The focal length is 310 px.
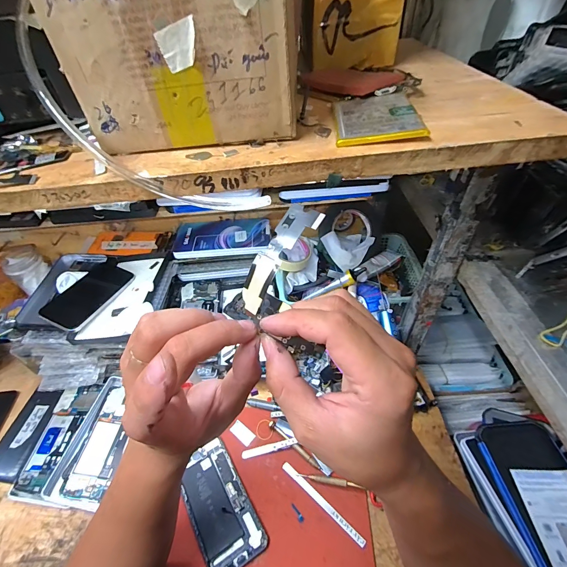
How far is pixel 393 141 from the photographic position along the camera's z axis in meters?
0.24

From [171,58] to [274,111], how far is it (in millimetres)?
78

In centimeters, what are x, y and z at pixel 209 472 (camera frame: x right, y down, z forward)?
(-10.5, 26.6, 42.5)

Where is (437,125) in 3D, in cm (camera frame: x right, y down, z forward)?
(12.1, -12.5, 26.0)

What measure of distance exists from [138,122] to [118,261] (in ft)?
1.32

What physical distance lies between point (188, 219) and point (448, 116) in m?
0.50

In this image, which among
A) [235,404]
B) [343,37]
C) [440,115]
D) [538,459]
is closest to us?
[235,404]

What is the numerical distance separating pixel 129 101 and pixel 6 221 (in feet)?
1.63

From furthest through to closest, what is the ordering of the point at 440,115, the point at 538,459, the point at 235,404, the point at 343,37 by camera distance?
1. the point at 538,459
2. the point at 343,37
3. the point at 440,115
4. the point at 235,404

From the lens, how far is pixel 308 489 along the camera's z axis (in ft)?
1.35

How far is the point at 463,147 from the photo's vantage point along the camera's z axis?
0.774 feet

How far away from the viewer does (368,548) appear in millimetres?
365

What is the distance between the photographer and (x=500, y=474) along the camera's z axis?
0.41 m

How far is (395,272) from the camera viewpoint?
2.187ft

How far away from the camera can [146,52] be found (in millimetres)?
216

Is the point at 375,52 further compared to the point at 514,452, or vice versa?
the point at 514,452

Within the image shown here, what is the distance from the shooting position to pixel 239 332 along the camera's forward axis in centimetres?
19.2

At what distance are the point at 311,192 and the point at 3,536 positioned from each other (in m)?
0.65

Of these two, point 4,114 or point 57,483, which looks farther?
point 57,483

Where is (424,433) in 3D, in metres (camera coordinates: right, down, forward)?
(0.204, 0.221, 0.461)

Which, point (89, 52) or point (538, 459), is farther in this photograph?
point (538, 459)

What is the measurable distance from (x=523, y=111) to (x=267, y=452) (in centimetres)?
47.2

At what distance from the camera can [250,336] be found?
0.20 m
